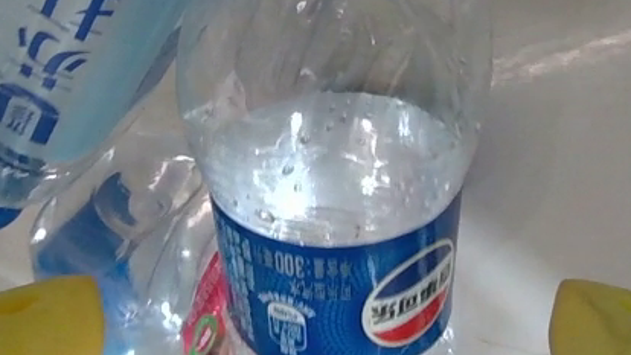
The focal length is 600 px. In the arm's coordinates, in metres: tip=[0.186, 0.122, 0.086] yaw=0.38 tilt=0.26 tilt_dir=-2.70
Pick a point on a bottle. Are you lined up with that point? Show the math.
Bottle: pixel (317, 122)
Spot straight below the gripper: (353, 234)
Gap right in the picture ~ -0.009 m
Gap up in the picture ~ 0.018 m
Picture right, in the arm's axes = (cos(yaw), sin(yaw)) = (cos(0.38), sin(0.38)) = (0.929, 0.371)
Picture up, in the arm's axes = (-sin(yaw), cos(yaw)) = (-0.371, 0.929)
Move = gap right * picture right + gap up * picture up = -0.009 * (0.929, 0.371) + 0.018 * (-0.371, 0.929) = (-0.015, 0.013) m
New position = tip + move = (0.186, 0.122) + (-0.015, 0.013) = (0.171, 0.135) m
Length of the move = sqrt((-0.015)**2 + 0.013**2) = 0.01985 m
Lined up (within 0.02 m)? 0.01985 < 0.02, so yes
